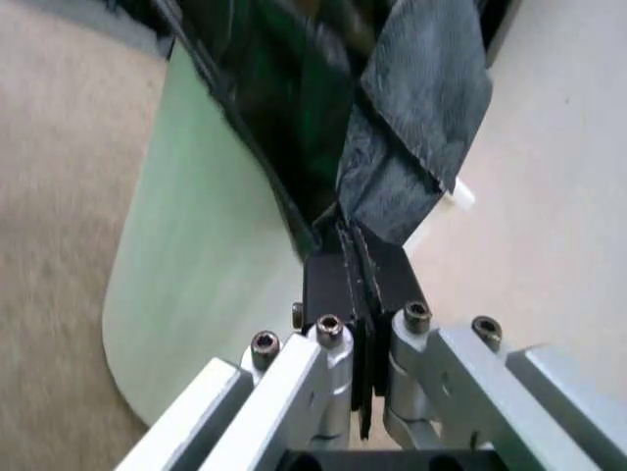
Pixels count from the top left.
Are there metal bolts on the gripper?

Yes, several bolts are visible on the gripper's joints.

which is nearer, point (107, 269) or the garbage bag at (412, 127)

the garbage bag at (412, 127)

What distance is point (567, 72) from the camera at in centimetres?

49.6 centimetres

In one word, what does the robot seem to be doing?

Bagging

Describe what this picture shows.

A robot gripper with silver linkages and black fingers is closed on some dark, shiny sheet material that looks like a plastic bag, with a pale green rounded surface and a beige floor beneath.

